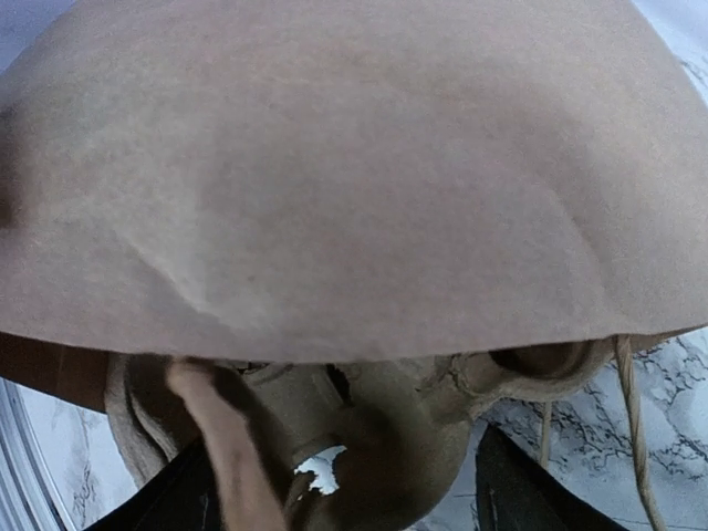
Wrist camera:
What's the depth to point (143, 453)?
Point (143, 453) sits about 9.8 cm away.
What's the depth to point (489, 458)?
Point (489, 458) sits about 8.5 cm away.
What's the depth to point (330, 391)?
Point (330, 391) sits about 14.2 cm away.
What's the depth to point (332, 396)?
Point (332, 396) sits about 14.1 cm away.
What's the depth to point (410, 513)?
Point (410, 513) sits about 11.2 cm away.
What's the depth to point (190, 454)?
Point (190, 454) sits about 7.9 cm away.
